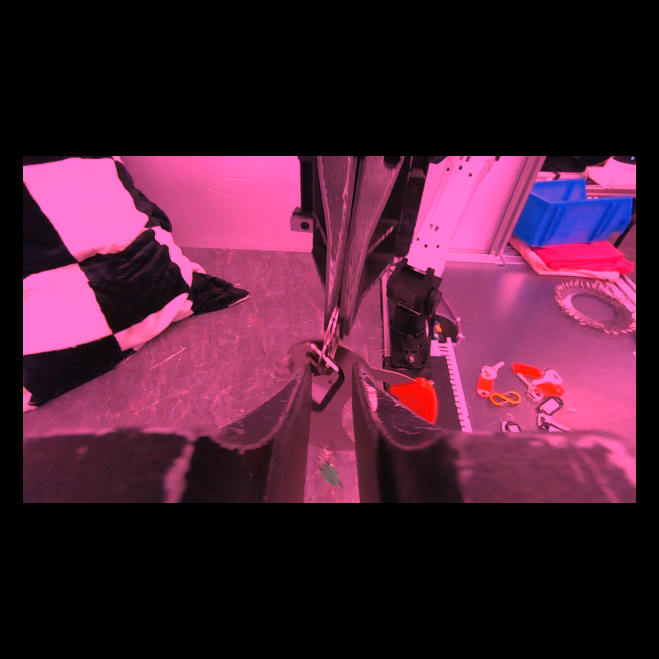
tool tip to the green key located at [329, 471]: 0.321 metres
